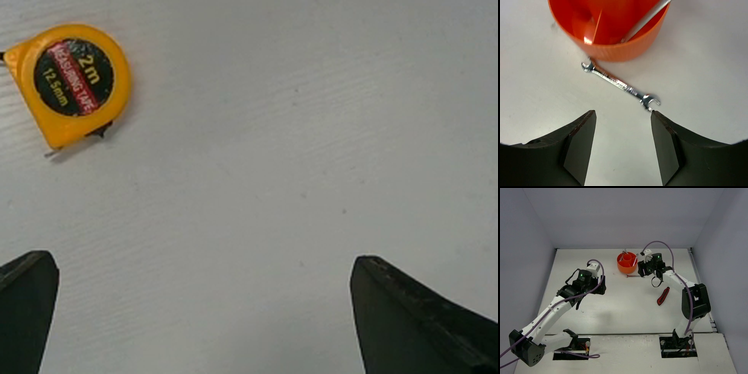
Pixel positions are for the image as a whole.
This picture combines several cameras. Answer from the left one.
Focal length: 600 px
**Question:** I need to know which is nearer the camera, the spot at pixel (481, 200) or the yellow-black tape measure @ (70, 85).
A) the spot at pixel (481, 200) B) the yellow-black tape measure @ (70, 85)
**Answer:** B

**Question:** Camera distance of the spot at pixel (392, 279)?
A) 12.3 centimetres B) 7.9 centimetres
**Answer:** A

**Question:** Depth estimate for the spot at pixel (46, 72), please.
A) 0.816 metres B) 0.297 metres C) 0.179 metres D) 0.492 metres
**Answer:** B

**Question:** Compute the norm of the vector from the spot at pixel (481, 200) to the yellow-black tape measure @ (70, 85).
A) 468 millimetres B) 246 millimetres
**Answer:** B

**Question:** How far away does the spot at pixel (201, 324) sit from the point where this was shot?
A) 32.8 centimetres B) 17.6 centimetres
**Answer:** A

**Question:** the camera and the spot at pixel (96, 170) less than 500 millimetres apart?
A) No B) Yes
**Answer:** B

